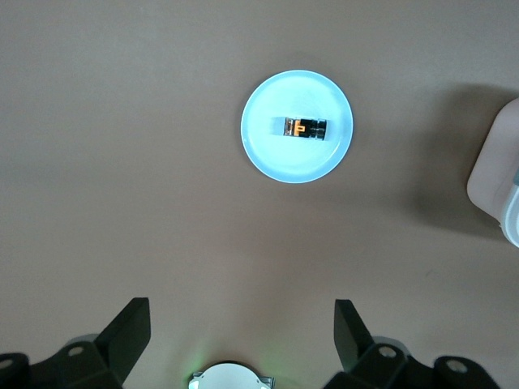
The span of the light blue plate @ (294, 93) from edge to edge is 186mm.
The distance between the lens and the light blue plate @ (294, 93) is 518mm.
